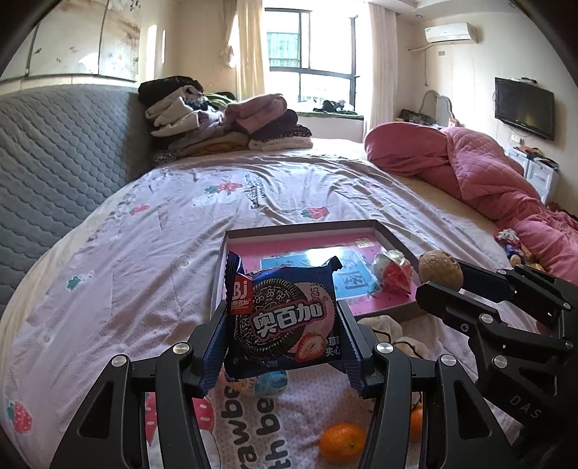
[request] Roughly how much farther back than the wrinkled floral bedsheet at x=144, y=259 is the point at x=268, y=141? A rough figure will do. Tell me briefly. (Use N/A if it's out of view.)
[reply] The gap is 80 cm.
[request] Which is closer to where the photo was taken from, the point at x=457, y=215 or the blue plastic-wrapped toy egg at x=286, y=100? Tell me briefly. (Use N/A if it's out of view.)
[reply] N/A
